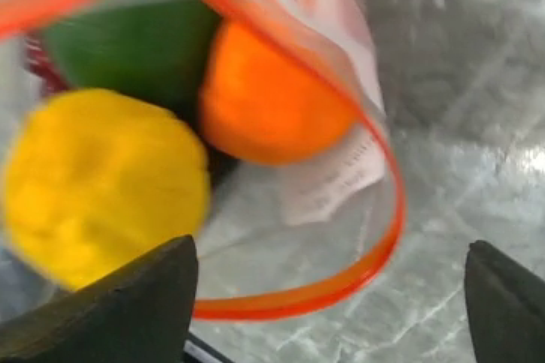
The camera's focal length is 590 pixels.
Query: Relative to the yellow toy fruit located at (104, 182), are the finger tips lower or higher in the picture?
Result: Lower
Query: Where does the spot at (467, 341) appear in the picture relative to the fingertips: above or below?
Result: Below
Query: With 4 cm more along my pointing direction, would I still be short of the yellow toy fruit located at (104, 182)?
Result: No
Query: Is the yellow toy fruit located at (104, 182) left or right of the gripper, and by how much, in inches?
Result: 2.6 left
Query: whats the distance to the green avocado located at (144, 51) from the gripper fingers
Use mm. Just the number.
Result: 95
